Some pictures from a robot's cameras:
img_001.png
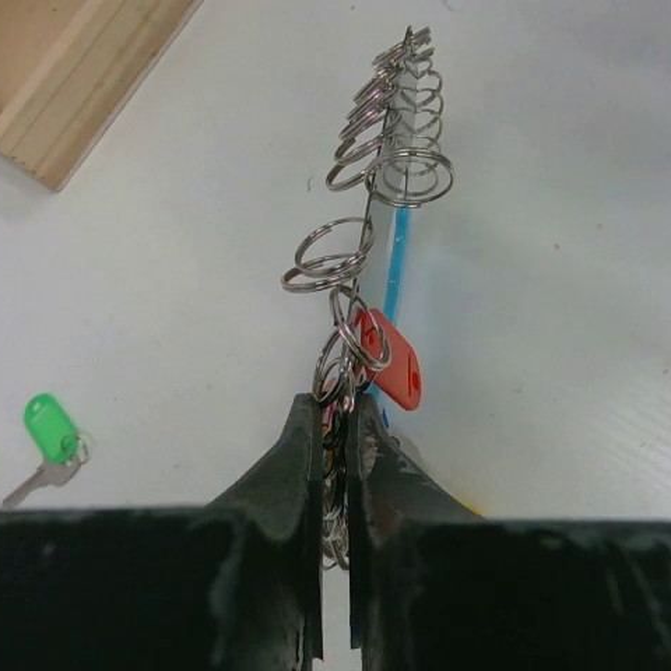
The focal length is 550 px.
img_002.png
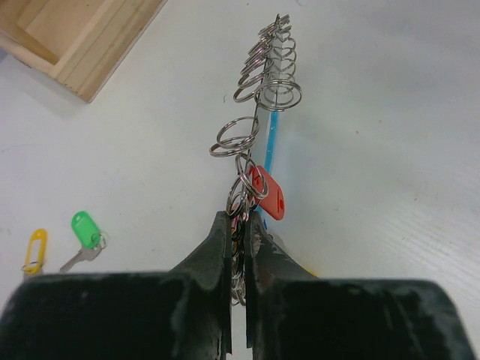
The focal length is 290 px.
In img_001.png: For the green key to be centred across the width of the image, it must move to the right.
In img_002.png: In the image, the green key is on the left.
